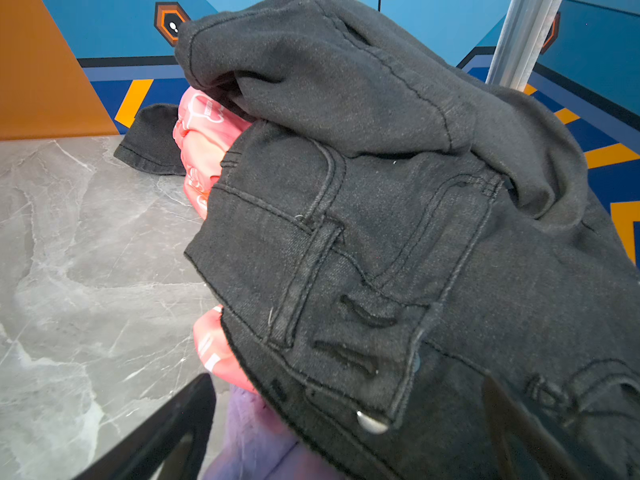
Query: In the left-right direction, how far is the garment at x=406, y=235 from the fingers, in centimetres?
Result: right: 3.3
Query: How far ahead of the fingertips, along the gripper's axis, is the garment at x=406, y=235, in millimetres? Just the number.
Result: 67
